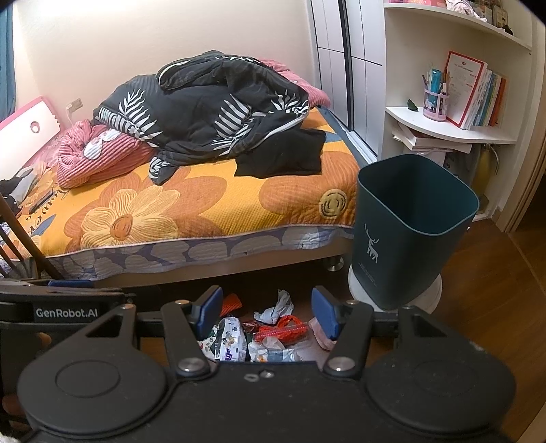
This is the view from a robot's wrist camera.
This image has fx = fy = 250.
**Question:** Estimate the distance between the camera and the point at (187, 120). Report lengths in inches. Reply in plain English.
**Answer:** The camera is separated from the point at (187, 120) by 27.5 in.

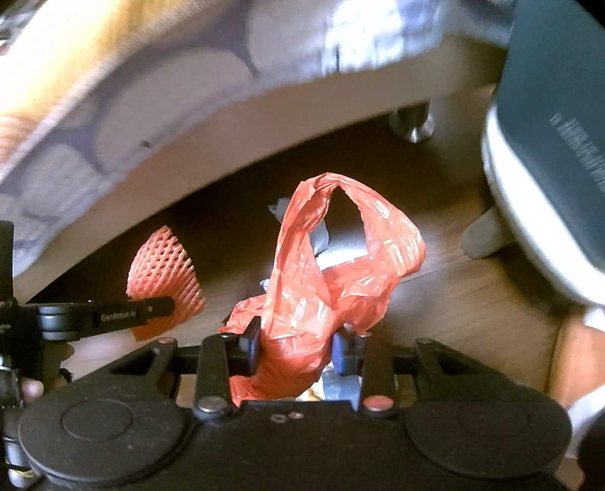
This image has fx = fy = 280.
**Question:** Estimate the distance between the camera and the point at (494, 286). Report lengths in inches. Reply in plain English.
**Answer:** The camera is separated from the point at (494, 286) by 12.4 in.

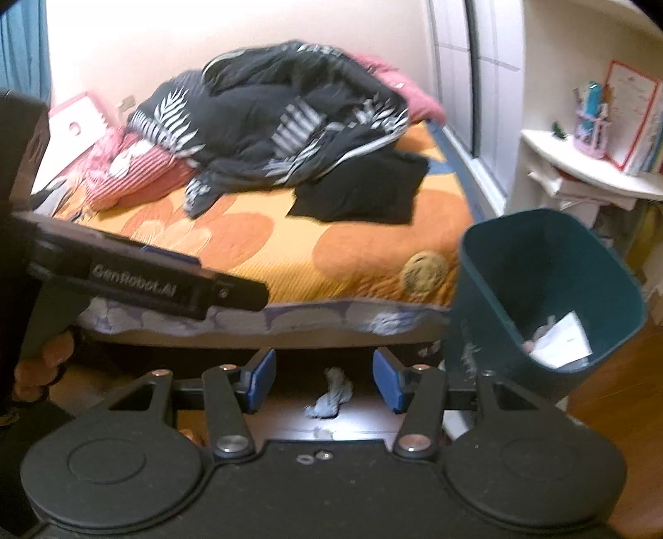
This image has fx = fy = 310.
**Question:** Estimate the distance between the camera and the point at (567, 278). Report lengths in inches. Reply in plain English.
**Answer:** The camera is separated from the point at (567, 278) by 14.6 in.

